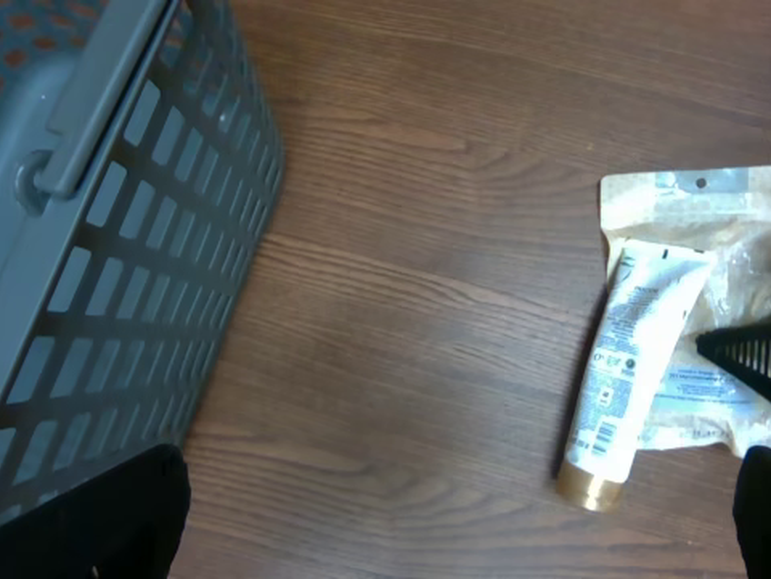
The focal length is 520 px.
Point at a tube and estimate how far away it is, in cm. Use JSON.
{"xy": [662, 274], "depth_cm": 41.6}
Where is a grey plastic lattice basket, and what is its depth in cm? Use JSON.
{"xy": [111, 139], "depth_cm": 19.0}
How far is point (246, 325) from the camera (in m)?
0.436
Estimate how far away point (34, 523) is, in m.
0.064
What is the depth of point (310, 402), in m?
0.429
